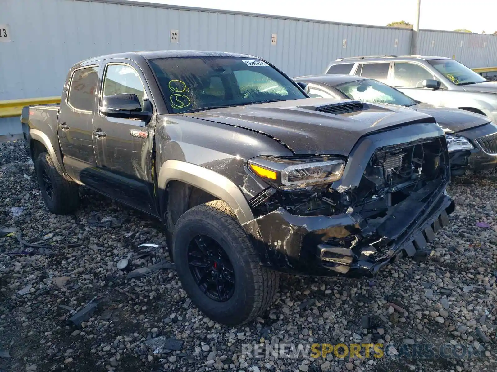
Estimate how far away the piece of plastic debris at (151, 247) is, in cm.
429.3
